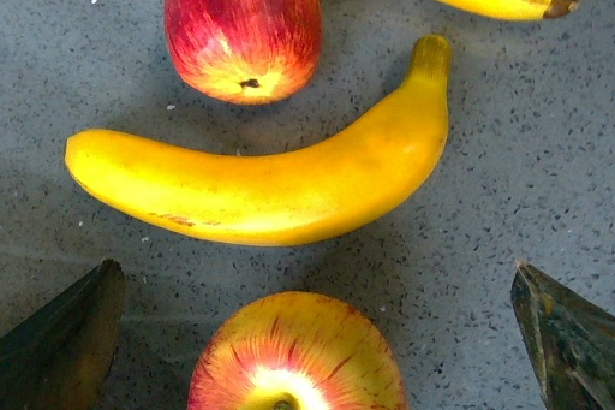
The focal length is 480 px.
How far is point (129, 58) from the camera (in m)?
0.281
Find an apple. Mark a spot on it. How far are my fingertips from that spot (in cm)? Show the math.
Where the fingertips would meet: pixel (311, 277), depth ≈ 10.2 cm
Apple: pixel (296, 379), depth ≈ 14.2 cm
Ahead = object depth - fingertip depth = 14.2 - 10.2 = 4.0 cm
Right of the fingertips ≈ -0.1 cm
Down from the fingertips ≈ 3.9 cm
Straight-line distance = √(ahead² + right² + down²) = √(4.0² + (-0.1)² + 3.9²) = 5.6 cm
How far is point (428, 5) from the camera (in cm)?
23.3
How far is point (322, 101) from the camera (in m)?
0.235
